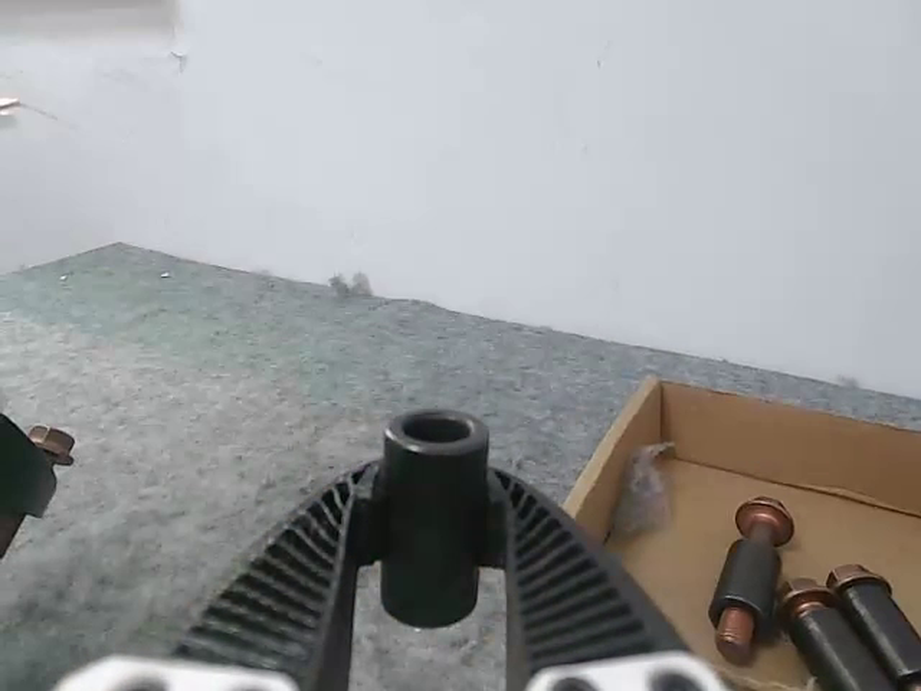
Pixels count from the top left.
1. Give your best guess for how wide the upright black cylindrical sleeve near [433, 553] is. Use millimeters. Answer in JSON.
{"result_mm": 20}
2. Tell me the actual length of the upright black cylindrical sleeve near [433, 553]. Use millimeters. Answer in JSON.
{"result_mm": 40}
